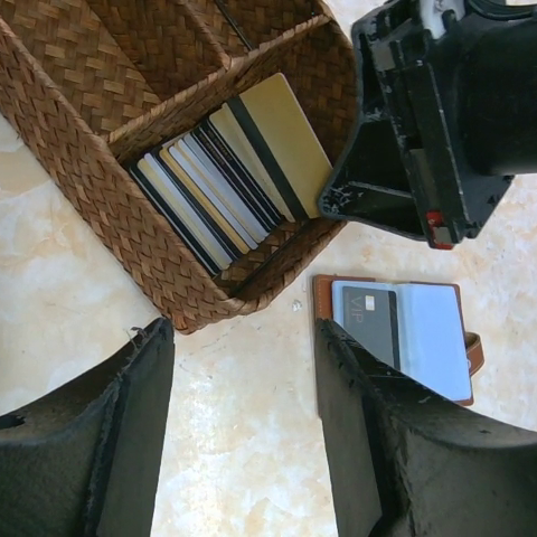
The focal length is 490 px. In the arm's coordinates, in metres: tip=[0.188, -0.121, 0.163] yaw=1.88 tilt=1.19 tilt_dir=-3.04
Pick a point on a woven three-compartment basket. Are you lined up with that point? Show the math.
Woven three-compartment basket: pixel (105, 73)
Spot straight below the gripper: (122, 365)
Error right in the image ≈ -0.027 m
Error up in the image ≈ 0.184 m
Image right, in the arm's axes = (cos(yaw), sin(yaw)) = (cos(1.88), sin(1.88)) = (-0.304, 0.953)
Image up, in the arm's axes = (-sin(yaw), cos(yaw)) = (-0.953, -0.304)
Move = error right * image right + error up * image up = -0.027 * (-0.304, 0.953) + 0.184 * (-0.953, -0.304) = (-0.167, -0.082) m
Goal = tip + move = (0.188, -0.121) + (-0.167, -0.082) = (0.021, -0.203) m
Distance to move = sqrt((-0.167)^2 + (-0.082)^2) = 0.186 m
Lined up (within 0.02 m)? 0.186 >= 0.02, so no
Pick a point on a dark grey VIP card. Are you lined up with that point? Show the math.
Dark grey VIP card: pixel (369, 308)
Spot straight below the gripper: (122, 365)
Error right in the image ≈ 0.182 m
Error up in the image ≈ 0.049 m
Image right, in the arm's axes = (cos(yaw), sin(yaw)) = (cos(1.88), sin(1.88)) = (-0.304, 0.953)
Image up, in the arm's axes = (-sin(yaw), cos(yaw)) = (-0.953, -0.304)
Move = error right * image right + error up * image up = 0.182 * (-0.304, 0.953) + 0.049 * (-0.953, -0.304) = (-0.102, 0.159) m
Goal = tip + move = (0.188, -0.121) + (-0.102, 0.159) = (0.086, 0.038) m
Distance to move = sqrt((-0.102)^2 + 0.159^2) = 0.189 m
Lined up (within 0.02 m)? 0.189 >= 0.02, so no
